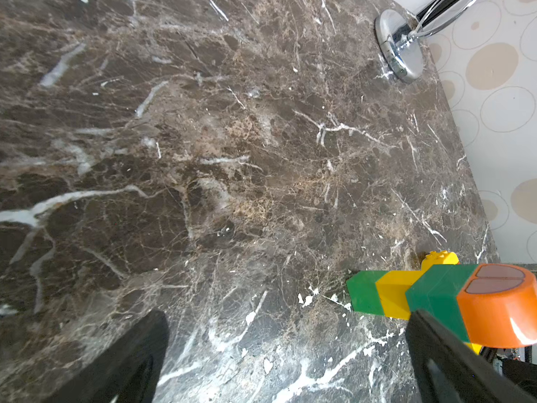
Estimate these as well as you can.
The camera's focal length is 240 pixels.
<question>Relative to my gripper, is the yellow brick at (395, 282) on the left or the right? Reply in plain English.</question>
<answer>Right, judging by the image.</answer>
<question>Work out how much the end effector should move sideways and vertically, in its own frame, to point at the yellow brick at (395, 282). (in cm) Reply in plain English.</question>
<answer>It's 10.2 cm right and 8.6 cm down.</answer>
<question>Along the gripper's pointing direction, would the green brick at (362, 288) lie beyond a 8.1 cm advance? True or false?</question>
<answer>True</answer>
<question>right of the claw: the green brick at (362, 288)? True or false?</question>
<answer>True</answer>
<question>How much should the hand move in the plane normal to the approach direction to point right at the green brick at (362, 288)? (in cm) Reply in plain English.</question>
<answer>You'd move 8.0 cm right and 11.4 cm down.</answer>
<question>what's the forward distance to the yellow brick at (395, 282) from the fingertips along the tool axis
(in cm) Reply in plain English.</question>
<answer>The yellow brick at (395, 282): 10.0 cm.</answer>
